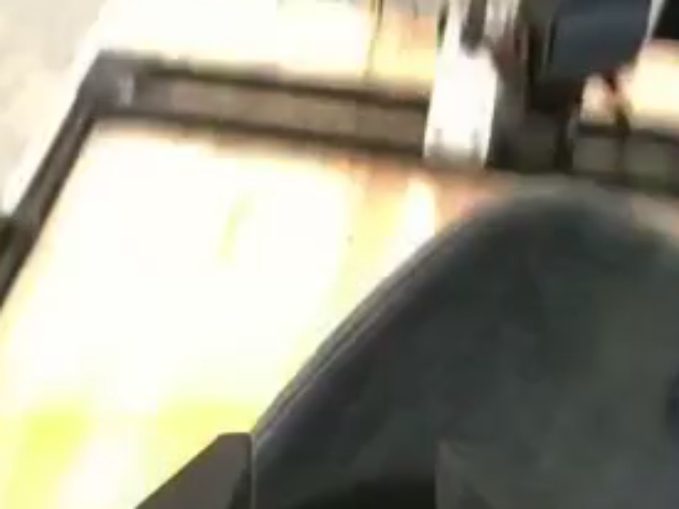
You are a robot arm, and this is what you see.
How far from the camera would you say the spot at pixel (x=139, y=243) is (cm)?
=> About 61.1 centimetres
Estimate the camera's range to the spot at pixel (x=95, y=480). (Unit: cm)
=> About 49.1 centimetres
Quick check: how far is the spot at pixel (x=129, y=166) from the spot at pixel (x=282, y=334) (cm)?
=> About 20.9 centimetres
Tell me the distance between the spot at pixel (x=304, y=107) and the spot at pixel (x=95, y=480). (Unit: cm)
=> About 35.7 centimetres
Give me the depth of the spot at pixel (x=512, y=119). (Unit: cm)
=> About 62.8 centimetres
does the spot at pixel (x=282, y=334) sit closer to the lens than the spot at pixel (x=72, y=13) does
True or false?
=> True
